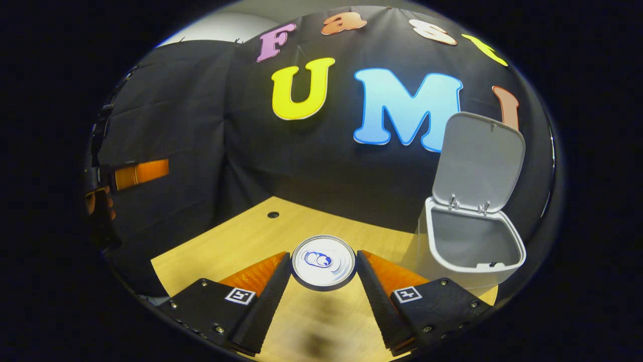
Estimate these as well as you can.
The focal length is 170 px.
The nearer to the camera, of the pop can @ 323,261 and the point at 260,109, is the pop can @ 323,261.
The distance between the camera and the point at 338,209 comes out to 67.0 cm.
Along the camera's viewing axis, the point at 304,122 is 56.8 cm out.
As far as I can tell, the desk @ 241,246 is 47.7 cm from the camera.
The point at 261,287 has a depth from the camera of 7.8 cm.
In camera coordinates, the point at 334,132 has a depth of 53.2 cm.
The point at 358,164 is at a depth of 54.0 cm.
